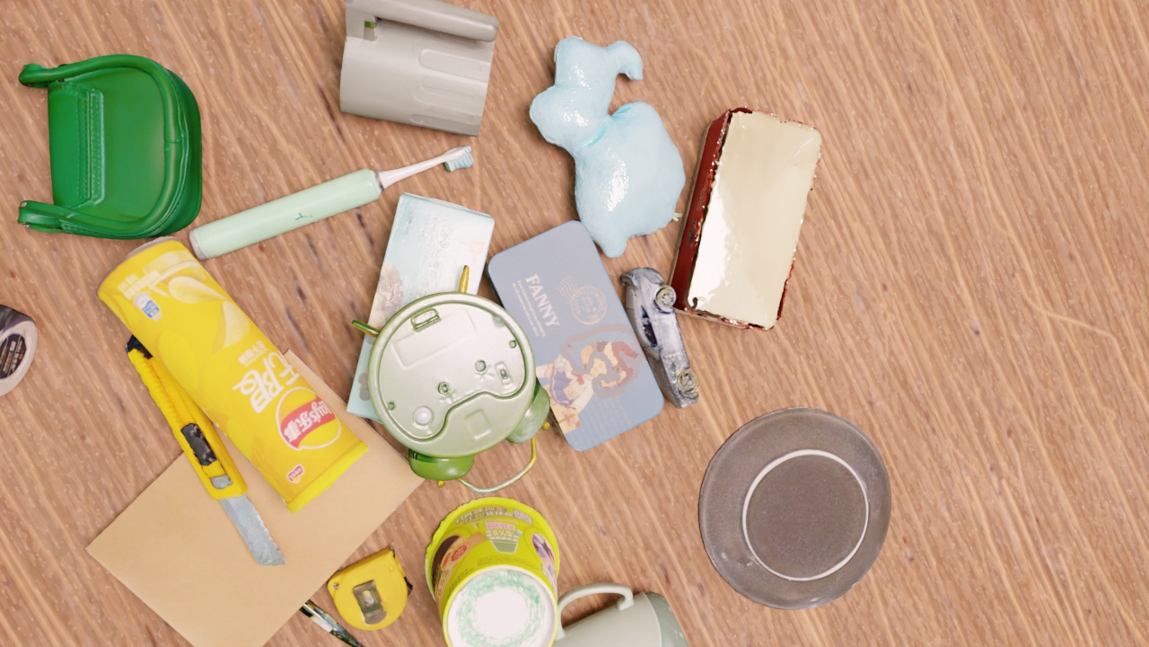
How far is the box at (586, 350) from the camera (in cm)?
65.5
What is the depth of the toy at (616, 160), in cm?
65.6
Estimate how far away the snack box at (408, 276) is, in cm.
64.0
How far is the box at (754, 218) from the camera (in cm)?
66.3
